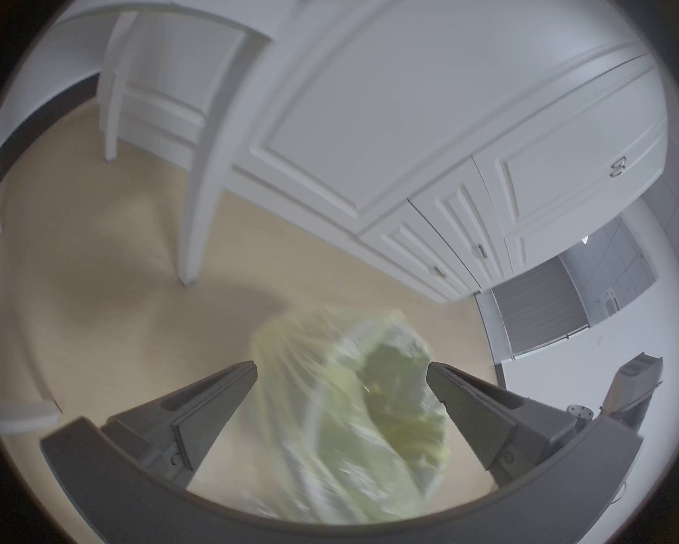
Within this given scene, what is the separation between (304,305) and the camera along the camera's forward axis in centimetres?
43.4

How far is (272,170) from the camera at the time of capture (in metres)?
0.37

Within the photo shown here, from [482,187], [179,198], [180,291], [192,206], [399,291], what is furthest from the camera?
[399,291]

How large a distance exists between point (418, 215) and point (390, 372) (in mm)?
401

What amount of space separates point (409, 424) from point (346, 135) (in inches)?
19.43

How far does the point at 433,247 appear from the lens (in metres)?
0.59

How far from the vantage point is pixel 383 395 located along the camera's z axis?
0.795ft

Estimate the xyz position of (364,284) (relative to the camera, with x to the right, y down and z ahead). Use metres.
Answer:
(0.081, 0.041, 0.621)

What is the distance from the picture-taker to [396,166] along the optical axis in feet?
1.20

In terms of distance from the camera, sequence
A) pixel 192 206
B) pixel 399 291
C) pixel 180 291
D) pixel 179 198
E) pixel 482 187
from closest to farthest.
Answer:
1. pixel 192 206
2. pixel 180 291
3. pixel 179 198
4. pixel 482 187
5. pixel 399 291

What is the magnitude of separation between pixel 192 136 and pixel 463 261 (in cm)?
90.2

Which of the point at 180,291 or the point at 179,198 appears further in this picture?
the point at 179,198

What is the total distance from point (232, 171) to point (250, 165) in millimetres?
53

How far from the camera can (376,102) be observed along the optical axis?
0.837 ft

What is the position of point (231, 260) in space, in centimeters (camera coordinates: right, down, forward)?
(-21.8, -2.3, 35.3)

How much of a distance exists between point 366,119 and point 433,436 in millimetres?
509

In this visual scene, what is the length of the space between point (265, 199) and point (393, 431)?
54.6cm

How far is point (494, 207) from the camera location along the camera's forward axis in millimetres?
431

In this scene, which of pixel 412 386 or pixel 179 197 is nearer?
pixel 412 386

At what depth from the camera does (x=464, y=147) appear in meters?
0.31

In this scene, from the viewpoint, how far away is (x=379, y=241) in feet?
1.87

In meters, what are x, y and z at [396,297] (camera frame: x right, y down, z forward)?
(0.227, 0.099, 0.730)

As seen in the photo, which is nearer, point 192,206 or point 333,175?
point 192,206
